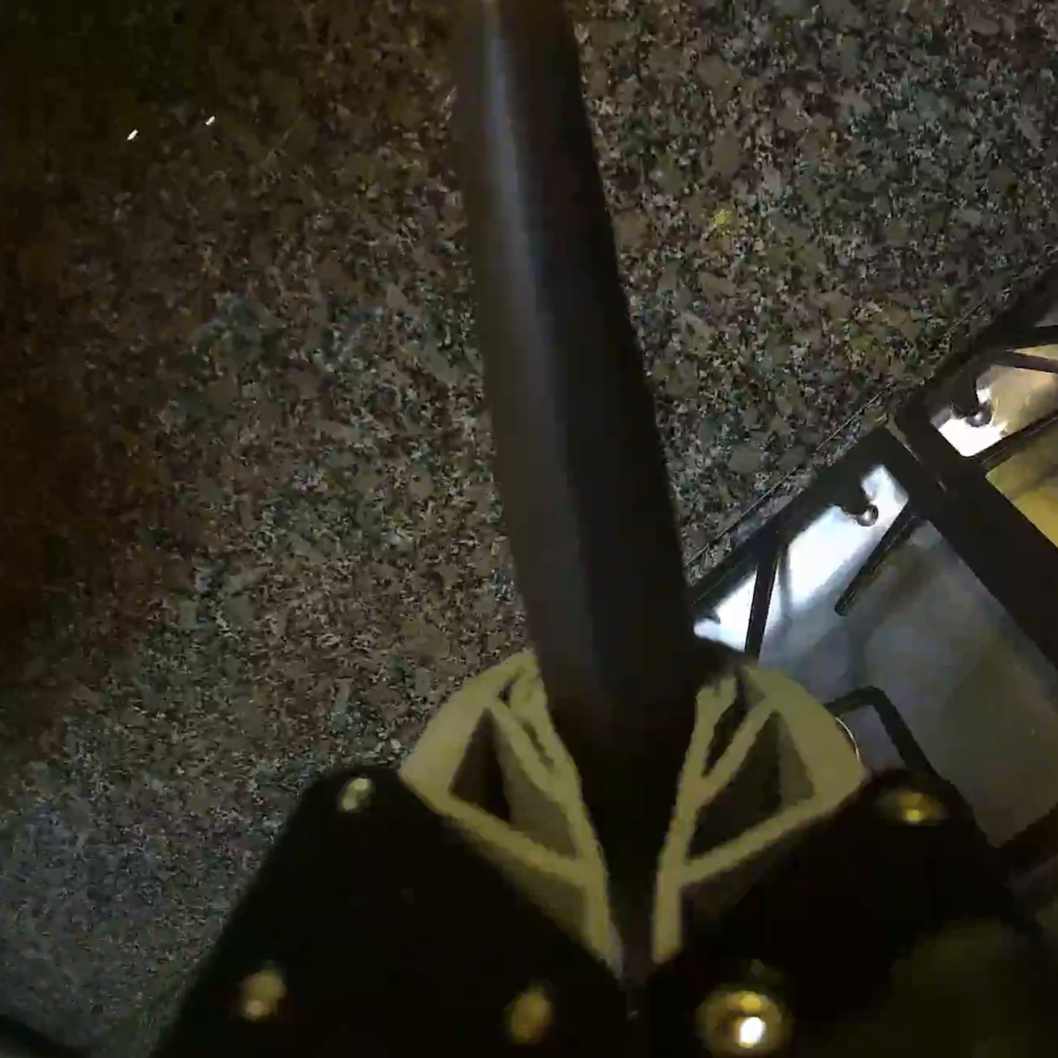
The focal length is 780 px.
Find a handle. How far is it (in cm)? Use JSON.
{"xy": [590, 520], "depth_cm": 9.8}
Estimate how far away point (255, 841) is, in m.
0.58
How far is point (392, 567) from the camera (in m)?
0.50
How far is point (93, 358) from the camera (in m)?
0.41
